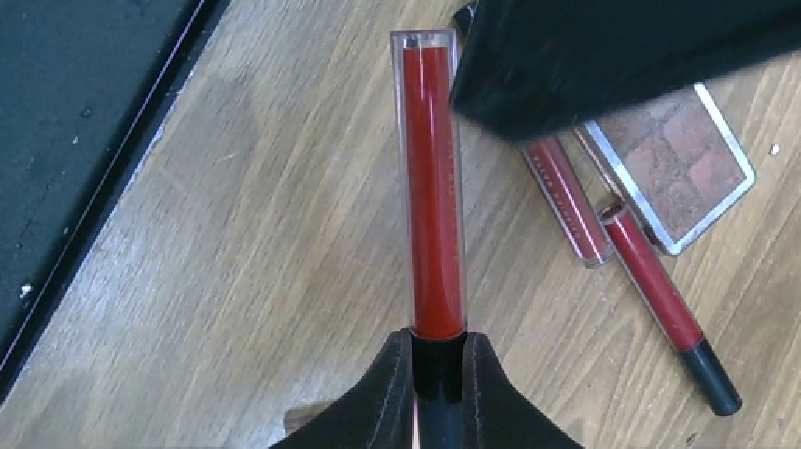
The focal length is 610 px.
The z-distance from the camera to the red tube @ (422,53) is twelve centimetres.
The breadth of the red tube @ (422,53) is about one centimetre.
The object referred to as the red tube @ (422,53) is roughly six centimetres long.
